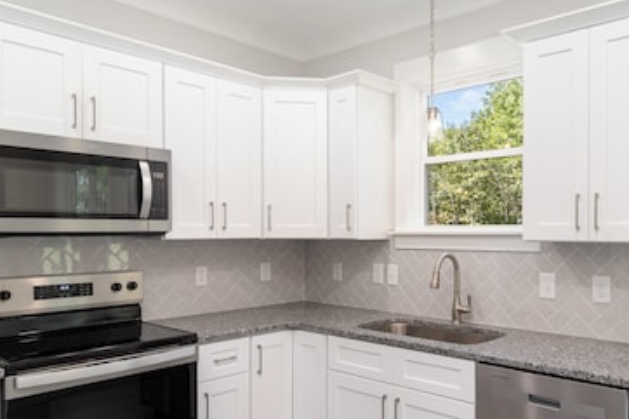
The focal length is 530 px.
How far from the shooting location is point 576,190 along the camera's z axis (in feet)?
7.35

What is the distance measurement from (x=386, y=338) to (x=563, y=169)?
1.16 metres

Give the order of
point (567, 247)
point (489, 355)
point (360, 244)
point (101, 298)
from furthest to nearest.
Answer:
point (360, 244)
point (101, 298)
point (567, 247)
point (489, 355)

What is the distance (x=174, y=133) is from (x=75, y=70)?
0.54m

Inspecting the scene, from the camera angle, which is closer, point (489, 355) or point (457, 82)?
point (489, 355)

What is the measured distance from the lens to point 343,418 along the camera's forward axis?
9.19ft

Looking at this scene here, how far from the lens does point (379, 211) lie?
3.37 metres

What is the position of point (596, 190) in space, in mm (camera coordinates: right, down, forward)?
(1228, -84, 2172)

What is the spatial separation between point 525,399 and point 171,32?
289cm

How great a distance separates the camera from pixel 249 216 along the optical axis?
10.9 feet

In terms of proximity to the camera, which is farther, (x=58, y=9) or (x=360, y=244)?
(x=360, y=244)

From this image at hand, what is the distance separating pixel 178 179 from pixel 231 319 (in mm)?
875

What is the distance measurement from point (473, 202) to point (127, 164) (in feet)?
6.29

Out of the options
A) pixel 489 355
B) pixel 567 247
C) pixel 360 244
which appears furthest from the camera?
pixel 360 244

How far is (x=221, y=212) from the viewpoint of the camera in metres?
3.20

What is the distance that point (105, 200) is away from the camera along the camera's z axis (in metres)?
2.71

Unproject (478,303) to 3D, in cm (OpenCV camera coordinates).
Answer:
(94, 54, 289)

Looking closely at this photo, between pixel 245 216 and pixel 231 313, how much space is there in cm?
66

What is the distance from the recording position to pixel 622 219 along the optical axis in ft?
6.89

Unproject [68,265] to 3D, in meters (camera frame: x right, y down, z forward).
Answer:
(-1.26, 0.30, 2.95)

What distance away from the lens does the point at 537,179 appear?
2.38m

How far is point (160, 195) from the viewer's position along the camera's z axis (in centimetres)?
286

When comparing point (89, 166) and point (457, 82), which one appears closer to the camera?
point (89, 166)
